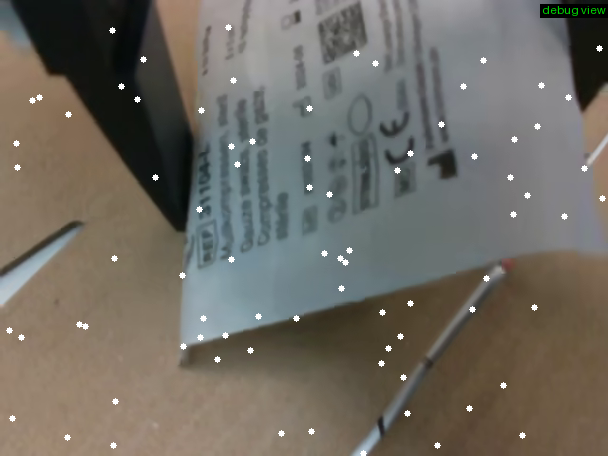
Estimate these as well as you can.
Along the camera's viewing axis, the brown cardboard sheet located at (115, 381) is 0.116 metres out.
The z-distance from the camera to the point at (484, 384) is 0.110 metres.
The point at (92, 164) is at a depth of 0.138 metres.
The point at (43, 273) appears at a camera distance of 0.127 metres.
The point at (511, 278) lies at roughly 0.118 metres from the camera.
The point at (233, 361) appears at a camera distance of 0.116 metres.
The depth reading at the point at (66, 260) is 0.128 metres.
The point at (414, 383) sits 0.111 metres from the camera.
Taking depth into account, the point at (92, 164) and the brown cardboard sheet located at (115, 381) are 0.051 metres apart.
